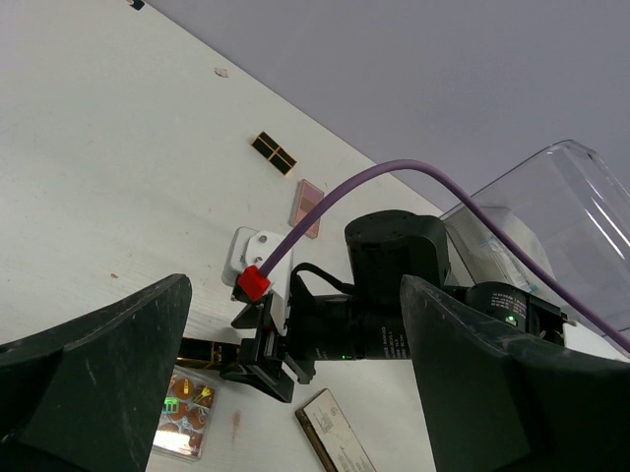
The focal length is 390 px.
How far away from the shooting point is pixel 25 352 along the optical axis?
7.3cm

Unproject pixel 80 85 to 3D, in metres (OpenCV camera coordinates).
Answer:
(-0.279, -0.190, 0.470)

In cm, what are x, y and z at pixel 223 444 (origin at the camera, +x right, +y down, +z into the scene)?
(-7.9, 19.4, 36.2)

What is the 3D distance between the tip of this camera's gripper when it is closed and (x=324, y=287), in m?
0.41

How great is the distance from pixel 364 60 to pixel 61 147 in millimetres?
515

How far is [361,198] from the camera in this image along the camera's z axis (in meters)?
0.74

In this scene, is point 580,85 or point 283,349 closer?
point 283,349

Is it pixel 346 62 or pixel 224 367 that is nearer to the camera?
pixel 224 367

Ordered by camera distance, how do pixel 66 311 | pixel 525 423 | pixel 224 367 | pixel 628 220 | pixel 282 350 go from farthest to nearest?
pixel 628 220, pixel 224 367, pixel 66 311, pixel 282 350, pixel 525 423

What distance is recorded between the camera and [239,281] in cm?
26.5

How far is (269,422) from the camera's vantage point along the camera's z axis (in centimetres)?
40.1

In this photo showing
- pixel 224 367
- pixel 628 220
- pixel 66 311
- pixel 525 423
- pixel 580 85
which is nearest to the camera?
pixel 525 423

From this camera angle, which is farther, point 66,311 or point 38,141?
point 38,141

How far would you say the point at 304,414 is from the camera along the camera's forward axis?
41.9cm

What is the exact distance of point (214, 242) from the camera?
1.558 ft

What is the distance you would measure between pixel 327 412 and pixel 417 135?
1.943 ft

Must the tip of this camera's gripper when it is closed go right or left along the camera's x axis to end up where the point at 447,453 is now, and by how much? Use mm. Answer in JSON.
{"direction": "right", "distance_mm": 42}

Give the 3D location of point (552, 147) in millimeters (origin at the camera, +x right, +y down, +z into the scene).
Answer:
(342, -128, 534)

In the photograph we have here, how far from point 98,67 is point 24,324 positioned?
0.35 metres

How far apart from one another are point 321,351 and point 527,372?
0.27 meters

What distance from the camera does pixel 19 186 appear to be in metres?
0.37

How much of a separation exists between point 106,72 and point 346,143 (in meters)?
0.47

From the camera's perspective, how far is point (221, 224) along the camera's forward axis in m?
0.50

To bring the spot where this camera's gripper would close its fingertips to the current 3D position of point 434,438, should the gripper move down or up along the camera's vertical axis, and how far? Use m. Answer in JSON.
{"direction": "down", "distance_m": 0.040}

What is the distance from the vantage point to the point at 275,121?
2.280ft

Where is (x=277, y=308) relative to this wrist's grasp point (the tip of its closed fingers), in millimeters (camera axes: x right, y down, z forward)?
(-17, 34, 140)

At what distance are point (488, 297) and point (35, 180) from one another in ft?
1.40
